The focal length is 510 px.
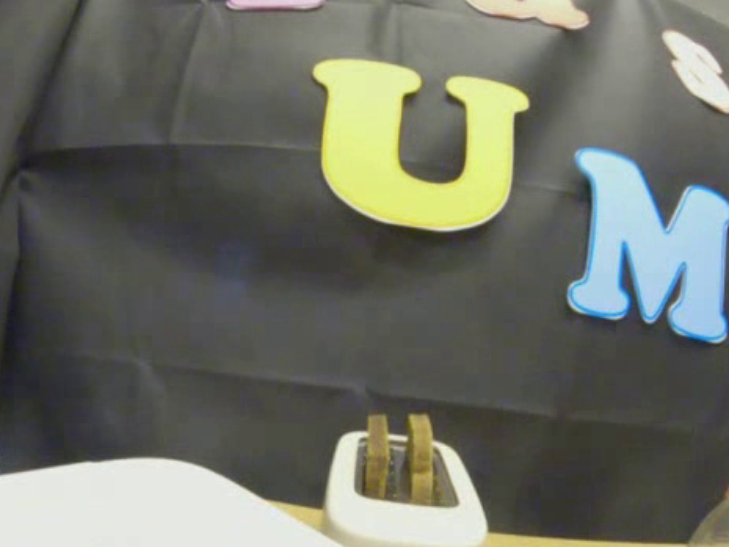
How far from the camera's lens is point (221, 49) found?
0.822 meters

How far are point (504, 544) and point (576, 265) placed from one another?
1.605ft

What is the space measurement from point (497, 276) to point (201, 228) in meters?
0.462

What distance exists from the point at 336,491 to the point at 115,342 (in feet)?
1.707

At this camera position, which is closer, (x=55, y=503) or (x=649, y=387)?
(x=55, y=503)

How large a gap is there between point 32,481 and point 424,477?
321 mm

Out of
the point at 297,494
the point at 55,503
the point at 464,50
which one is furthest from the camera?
the point at 464,50

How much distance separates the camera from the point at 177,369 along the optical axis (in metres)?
0.723

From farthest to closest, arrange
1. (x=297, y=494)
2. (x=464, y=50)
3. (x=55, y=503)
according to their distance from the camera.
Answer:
1. (x=464, y=50)
2. (x=297, y=494)
3. (x=55, y=503)

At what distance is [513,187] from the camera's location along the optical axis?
2.550 feet

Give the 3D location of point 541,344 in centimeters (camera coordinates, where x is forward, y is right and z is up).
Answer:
(74.4, 27.9, -10.8)

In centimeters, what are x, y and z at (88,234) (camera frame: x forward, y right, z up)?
(75.0, -45.0, 9.6)

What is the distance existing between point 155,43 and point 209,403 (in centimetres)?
78.2

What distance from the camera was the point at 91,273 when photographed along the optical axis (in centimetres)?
73.8

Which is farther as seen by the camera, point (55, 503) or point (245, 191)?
point (245, 191)

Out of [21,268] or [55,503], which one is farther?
[21,268]

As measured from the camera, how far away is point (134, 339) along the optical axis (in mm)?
725

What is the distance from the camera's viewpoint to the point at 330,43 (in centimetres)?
82.1

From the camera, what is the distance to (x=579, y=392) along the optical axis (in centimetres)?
73.3

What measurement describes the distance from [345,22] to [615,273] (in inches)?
26.12

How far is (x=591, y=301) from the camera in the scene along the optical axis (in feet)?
2.467

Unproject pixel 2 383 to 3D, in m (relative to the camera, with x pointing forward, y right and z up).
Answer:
(0.703, -0.643, -0.193)

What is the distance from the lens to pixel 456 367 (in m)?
0.737
